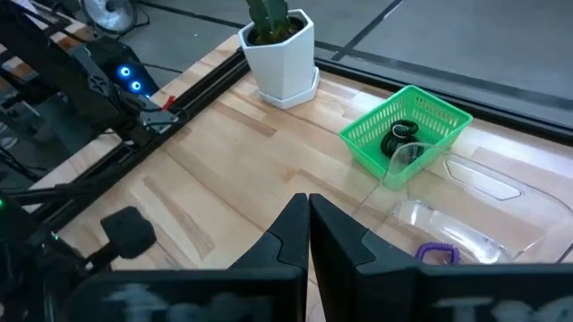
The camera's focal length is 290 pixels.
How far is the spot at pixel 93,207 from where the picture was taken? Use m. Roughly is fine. 0.55 m, roughly.
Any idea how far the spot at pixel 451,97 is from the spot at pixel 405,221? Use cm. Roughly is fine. Around 24 cm, point to point.
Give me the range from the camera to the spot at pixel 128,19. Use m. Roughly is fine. 3.21 m or so.
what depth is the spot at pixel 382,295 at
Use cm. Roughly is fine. The camera is 5 cm from the spot at pixel 382,295.
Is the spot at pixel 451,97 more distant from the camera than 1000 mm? No.
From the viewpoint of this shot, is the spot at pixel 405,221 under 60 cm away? Yes.
